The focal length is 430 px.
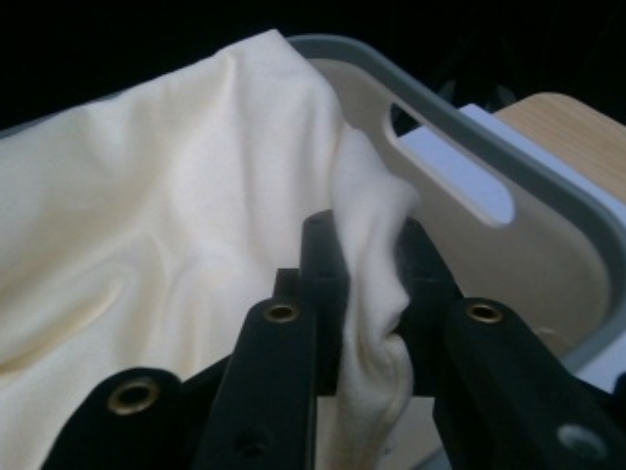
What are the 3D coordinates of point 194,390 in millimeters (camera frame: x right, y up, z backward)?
(-19, -25, -67)

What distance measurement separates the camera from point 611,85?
3.503 ft

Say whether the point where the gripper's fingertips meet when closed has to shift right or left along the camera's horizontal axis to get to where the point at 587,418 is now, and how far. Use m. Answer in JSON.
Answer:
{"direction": "right", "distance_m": 0.021}

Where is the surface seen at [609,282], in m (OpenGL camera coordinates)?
(0.090, -0.015, -0.125)

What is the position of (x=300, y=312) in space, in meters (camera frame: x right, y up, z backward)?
(-0.002, -0.013, -0.074)

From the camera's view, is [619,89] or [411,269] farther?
[619,89]

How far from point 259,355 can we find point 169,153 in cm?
14.8

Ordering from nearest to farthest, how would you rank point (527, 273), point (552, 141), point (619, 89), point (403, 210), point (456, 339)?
point (456, 339)
point (403, 210)
point (527, 273)
point (552, 141)
point (619, 89)

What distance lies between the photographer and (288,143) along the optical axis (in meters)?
0.168

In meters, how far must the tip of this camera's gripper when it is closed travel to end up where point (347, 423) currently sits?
0.042

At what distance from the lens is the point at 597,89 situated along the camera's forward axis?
106.4 centimetres

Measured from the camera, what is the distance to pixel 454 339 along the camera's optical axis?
69 mm

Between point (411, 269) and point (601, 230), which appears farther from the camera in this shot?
point (601, 230)

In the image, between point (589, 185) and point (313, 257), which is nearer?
point (313, 257)

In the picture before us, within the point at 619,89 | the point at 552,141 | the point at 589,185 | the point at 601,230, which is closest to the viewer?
the point at 601,230

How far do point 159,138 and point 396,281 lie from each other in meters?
0.145

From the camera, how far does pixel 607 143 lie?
310mm

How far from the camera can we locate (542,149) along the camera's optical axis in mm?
309

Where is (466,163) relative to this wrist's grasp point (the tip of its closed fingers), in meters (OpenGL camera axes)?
(0.089, 0.056, -0.165)

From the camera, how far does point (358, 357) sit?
0.081 m

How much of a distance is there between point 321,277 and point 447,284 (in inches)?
0.93

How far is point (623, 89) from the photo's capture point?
1.088 metres

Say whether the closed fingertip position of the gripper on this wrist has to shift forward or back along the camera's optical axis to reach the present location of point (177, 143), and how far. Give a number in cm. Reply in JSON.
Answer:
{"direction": "forward", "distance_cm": 7.8}

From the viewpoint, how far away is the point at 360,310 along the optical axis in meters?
0.082

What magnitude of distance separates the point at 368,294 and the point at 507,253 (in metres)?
0.117

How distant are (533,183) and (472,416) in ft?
0.378
